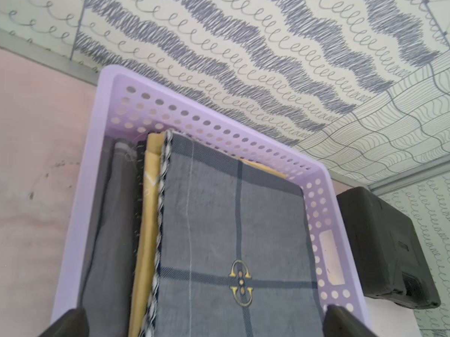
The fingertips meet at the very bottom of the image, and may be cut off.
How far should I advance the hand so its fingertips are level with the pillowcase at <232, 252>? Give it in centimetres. Approximately 12.6 centimetres.
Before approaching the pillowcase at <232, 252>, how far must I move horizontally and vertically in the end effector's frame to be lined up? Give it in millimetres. The gripper should go 26 millimetres to the right and 81 millimetres down.
